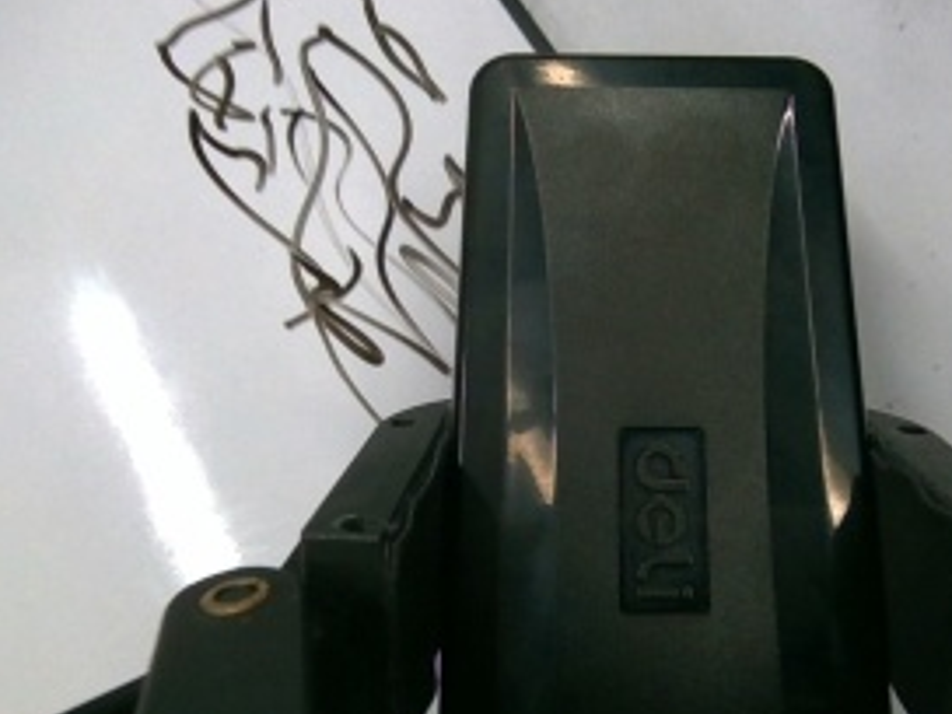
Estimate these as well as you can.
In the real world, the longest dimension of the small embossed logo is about 2 cm.
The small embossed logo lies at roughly 7 cm from the camera.
